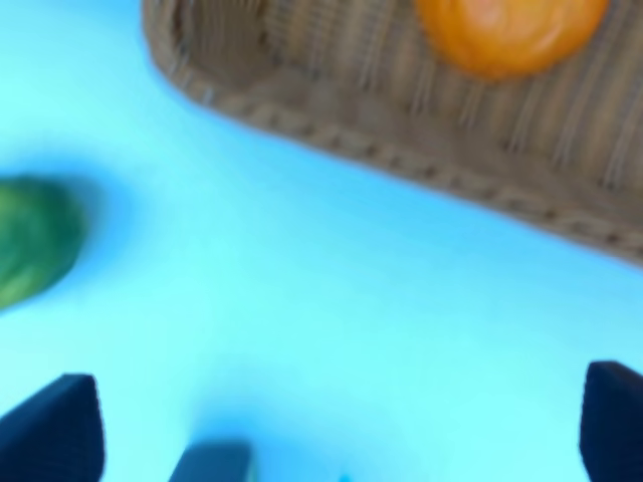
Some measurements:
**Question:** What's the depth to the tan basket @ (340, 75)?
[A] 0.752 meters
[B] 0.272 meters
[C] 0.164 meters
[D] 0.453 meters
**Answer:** B

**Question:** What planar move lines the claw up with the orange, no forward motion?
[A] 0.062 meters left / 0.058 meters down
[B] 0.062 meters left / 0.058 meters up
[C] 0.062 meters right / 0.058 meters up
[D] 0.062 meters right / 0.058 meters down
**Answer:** C

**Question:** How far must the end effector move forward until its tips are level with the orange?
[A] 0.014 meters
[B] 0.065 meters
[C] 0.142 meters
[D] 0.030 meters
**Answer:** C

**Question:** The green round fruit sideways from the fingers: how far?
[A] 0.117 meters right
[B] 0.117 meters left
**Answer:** B

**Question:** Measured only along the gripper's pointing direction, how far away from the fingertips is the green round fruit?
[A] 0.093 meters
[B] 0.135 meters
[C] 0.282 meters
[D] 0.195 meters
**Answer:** B

